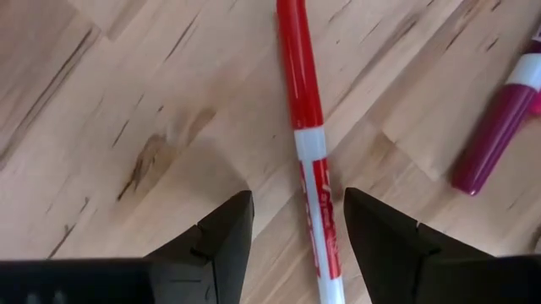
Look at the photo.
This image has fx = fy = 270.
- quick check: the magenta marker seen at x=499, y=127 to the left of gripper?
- No
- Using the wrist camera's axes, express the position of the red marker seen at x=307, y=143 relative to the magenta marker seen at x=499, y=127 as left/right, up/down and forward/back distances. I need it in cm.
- Left: 7.7 cm, then down: 0.7 cm, then back: 0.6 cm
